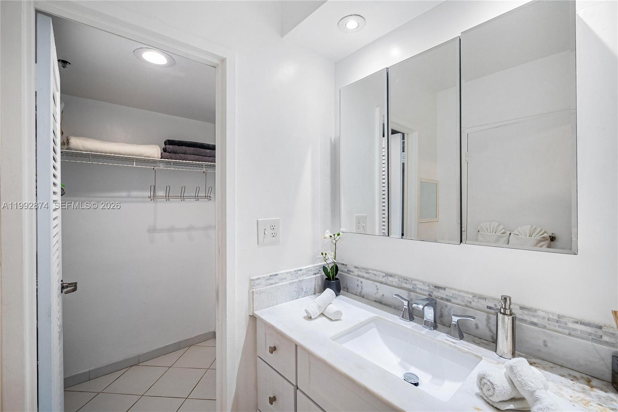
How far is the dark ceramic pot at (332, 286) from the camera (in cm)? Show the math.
Opposite edges: (336, 277), (336, 296)
True size ≈ 11.3 cm
Size in pixels = 296 − 277 = 19 px
Focal length ≈ 240 px
Distance = focal length × true size ÷ size in pixels = 240 × 11.3 ÷ 19 = 142.7 cm
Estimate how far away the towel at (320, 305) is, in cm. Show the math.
Opposite edges: (306, 315), (333, 291)
True size ≈ 17.6 cm
Size in pixels = √((333 − 306)² + (315 − 291)²) = 36 px
Distance = focal length × true size ÷ size in pixels = 240 × 17.6 ÷ 36 = 117.3 cm
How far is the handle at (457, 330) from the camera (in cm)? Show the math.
Opposite edges: (464, 315), (458, 340)
True size ≈ 10.1 cm
Size in pixels = √((464 − 458)² + (340 − 315)²) = 26 px
Distance = focal length × true size ÷ size in pixels = 240 × 10.1 ÷ 26 = 93.2 cm
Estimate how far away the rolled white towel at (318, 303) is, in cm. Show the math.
Opposite edges: (306, 315), (333, 290)
True size ≈ 17.7 cm
Size in pixels = √((333 − 306)² + (315 − 290)²) = 37 px
Distance = focal length × true size ÷ size in pixels = 240 × 17.7 ÷ 37 = 114.8 cm
